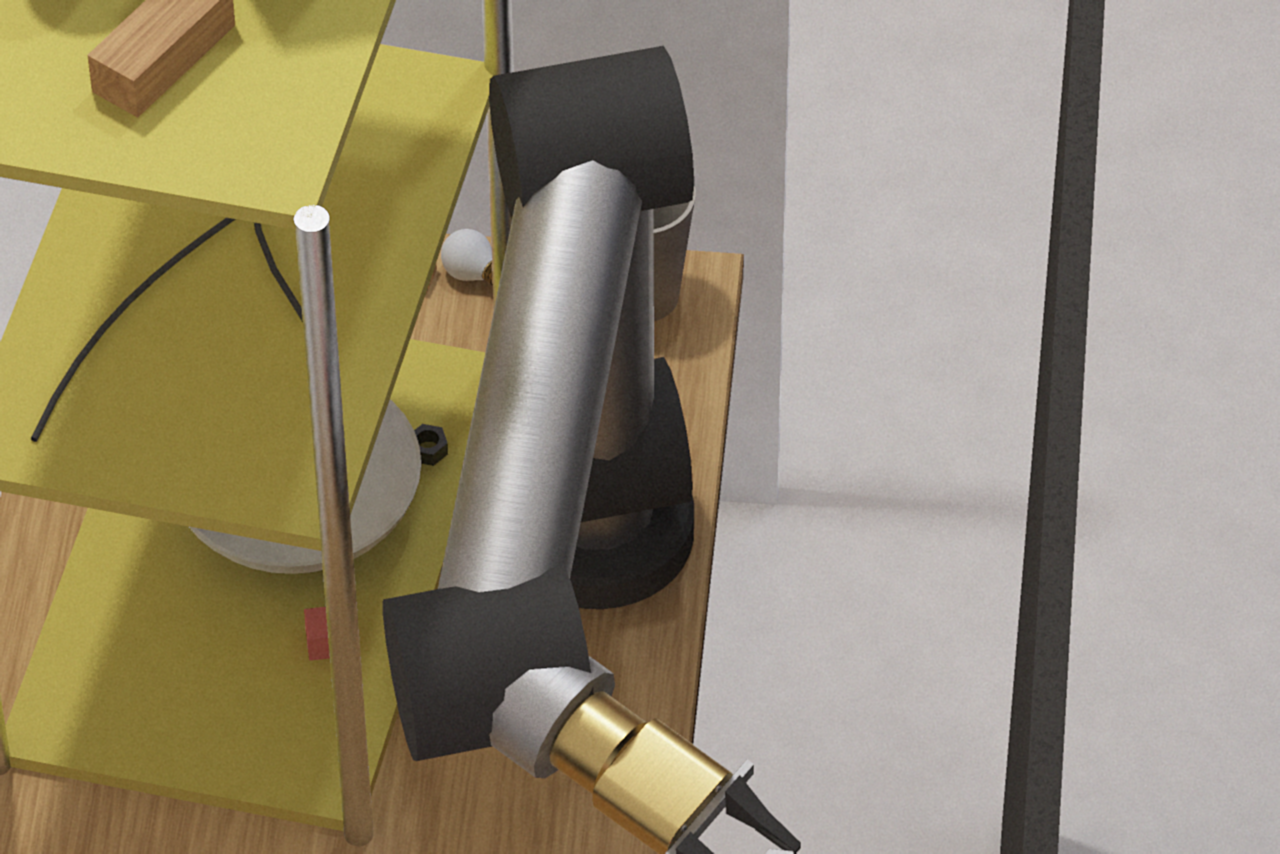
Operator: Which is the more distant of the spot at (x=39, y=722) and the spot at (x=1253, y=608)?
Robot: The spot at (x=1253, y=608)
Operator: For this image, is the bulb at (x=467, y=256) less than 6 m away from the camera? Reply YES or NO.
Robot: YES
Operator: Which is more close to camera, the spot at (x=724, y=505) or the spot at (x=450, y=442)?
Robot: The spot at (x=450, y=442)
Operator: Depth to the spot at (x=363, y=633), please.
Robot: 3.9 m
Operator: From this vantage point, how far off is the nut at (x=433, y=437)?
Robot: 4.0 m
Operator: What's the distance between the spot at (x=450, y=442) and the spot at (x=103, y=298)?
Robot: 0.4 m
Operator: Estimate the distance that separates the spot at (x=363, y=633) and the nut at (x=433, y=437).
Robot: 0.2 m
